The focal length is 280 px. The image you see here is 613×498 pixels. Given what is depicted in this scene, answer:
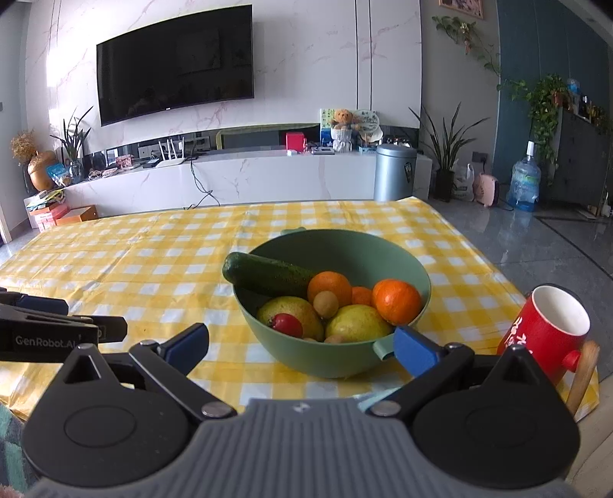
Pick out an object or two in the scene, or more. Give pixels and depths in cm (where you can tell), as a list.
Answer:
- TV cabinet (230, 180): 177.4 cm
- small red fruit (287, 325): 23.2 cm
- red mug (548, 330)
- metal bin (395, 172): 155.2 cm
- dark green cucumber (268, 274): 27.2 cm
- wooden handle (582, 375)

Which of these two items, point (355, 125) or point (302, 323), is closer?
point (302, 323)

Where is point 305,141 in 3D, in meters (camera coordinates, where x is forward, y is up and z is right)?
(1.821, 0.777, 0.021)

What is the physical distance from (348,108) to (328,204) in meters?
1.476

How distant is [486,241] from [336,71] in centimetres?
145.2

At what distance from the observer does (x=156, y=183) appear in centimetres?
173.1

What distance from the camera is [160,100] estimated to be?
159.6cm

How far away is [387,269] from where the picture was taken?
1.113 ft

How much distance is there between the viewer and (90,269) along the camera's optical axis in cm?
44.3

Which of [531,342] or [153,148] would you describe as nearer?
[531,342]

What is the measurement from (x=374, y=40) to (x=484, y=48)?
38.60 inches

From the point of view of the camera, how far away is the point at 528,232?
149.5cm

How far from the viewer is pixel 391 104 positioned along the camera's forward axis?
178.2 centimetres

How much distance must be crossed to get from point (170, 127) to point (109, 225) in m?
1.518

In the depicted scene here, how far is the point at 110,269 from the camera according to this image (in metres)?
0.441

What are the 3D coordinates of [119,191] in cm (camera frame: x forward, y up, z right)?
(173.0, 47.6, -131.3)

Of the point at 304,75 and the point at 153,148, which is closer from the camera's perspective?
the point at 304,75

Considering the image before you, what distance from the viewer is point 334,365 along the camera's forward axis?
0.223 m
